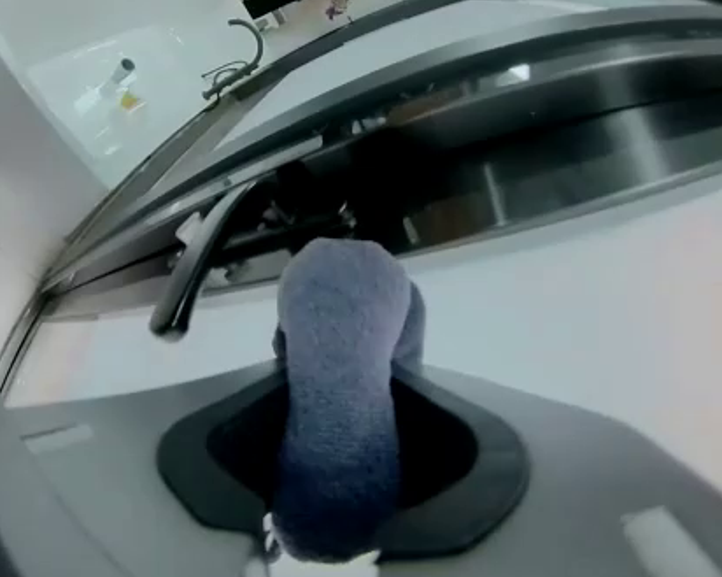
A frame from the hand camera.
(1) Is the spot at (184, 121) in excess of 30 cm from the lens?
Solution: Yes.
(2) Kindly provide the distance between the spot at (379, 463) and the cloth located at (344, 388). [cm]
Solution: 2.6 cm.
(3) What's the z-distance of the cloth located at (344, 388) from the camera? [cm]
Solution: 8.3 cm.
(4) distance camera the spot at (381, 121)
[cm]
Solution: 15.4 cm.
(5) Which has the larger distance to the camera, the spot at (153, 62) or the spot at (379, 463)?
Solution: The spot at (153, 62).
